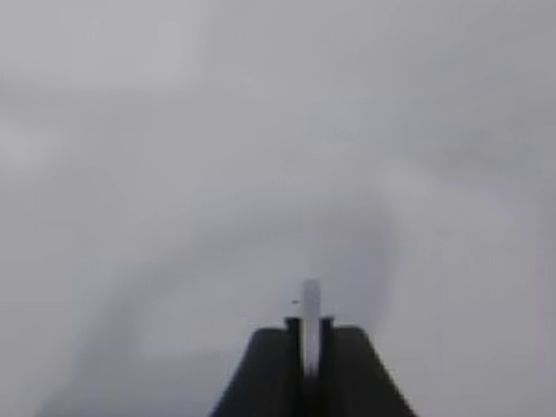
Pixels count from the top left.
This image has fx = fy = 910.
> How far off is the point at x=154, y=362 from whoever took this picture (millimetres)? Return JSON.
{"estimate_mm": 252}
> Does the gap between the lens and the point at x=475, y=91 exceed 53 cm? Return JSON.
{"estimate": false}
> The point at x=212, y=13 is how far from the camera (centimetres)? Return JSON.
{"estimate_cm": 28.2}
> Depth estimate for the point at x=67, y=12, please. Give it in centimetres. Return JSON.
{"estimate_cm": 28.9}
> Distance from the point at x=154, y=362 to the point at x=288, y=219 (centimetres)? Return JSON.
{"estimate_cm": 5.4}
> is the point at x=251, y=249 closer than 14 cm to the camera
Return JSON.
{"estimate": false}
